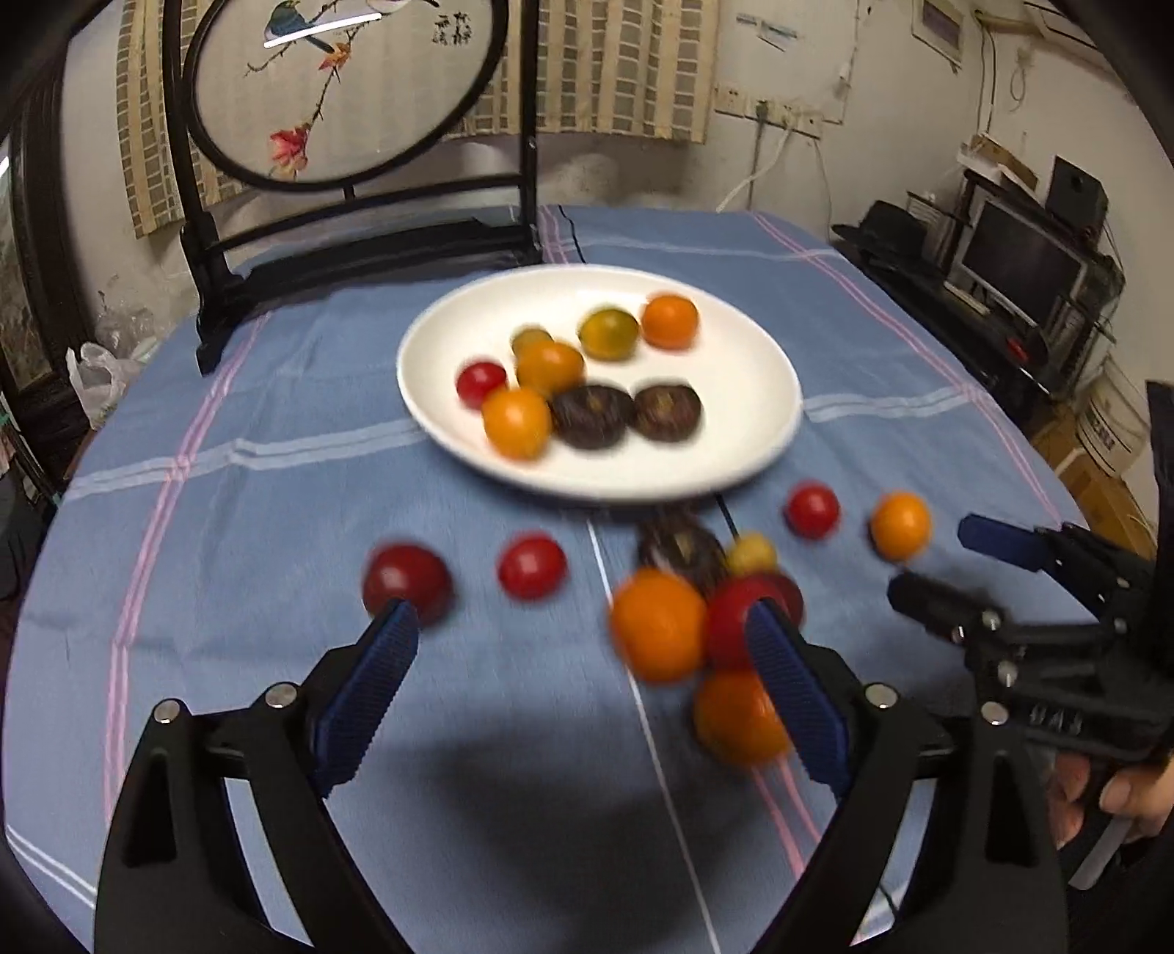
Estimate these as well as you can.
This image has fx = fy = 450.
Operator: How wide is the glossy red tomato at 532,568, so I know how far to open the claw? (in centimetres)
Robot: 2.9 cm.
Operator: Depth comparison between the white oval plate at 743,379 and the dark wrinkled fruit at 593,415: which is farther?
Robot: The white oval plate.
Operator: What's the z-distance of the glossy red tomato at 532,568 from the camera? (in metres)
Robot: 0.183 m.
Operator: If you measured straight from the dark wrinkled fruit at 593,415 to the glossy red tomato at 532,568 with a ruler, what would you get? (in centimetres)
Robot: 9.1 cm.
